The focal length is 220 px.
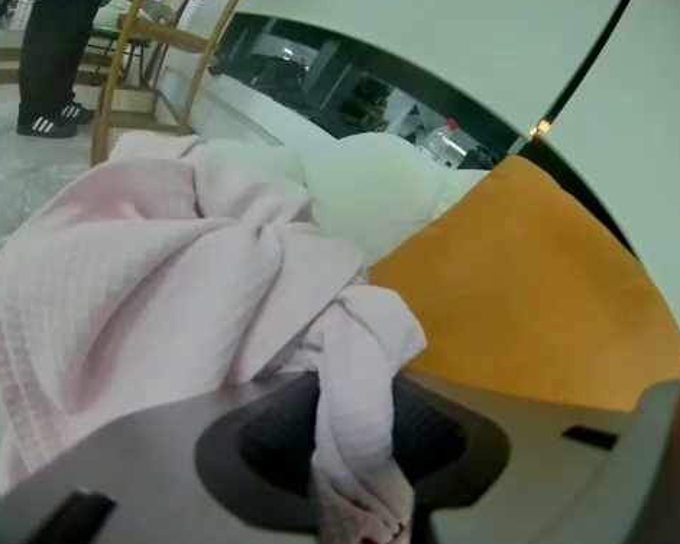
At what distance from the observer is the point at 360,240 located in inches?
10.51

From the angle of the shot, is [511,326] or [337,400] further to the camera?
[511,326]

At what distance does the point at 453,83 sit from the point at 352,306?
2.564 feet

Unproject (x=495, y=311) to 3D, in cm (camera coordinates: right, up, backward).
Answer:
(14.3, -3.8, -17.4)

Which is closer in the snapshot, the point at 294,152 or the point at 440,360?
the point at 440,360

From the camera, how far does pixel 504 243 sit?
188 mm

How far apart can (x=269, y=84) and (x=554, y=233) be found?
0.976 metres

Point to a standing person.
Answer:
[62,9]

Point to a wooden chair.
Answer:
(158, 22)

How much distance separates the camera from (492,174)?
0.233 metres

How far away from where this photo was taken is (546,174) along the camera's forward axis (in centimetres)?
21.1

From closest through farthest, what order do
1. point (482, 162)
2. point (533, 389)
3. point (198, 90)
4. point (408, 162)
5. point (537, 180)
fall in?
1. point (533, 389)
2. point (537, 180)
3. point (408, 162)
4. point (482, 162)
5. point (198, 90)

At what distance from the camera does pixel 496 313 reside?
0.173 meters

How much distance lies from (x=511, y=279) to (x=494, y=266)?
0.021 m

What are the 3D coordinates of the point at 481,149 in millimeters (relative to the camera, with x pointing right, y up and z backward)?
(329, 288, -412)

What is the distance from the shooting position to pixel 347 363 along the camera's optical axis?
3.55 inches

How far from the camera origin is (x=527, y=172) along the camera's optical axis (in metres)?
0.212

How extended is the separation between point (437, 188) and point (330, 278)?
0.277 m

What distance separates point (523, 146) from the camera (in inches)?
24.73
